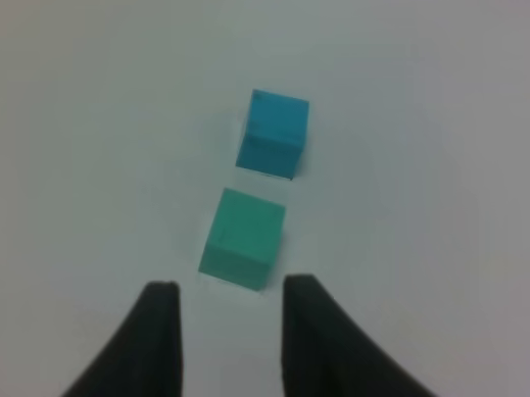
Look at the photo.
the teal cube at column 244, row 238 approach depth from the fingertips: 21.3 cm
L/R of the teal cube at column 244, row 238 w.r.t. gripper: Right
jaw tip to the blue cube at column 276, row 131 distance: 29.4 cm
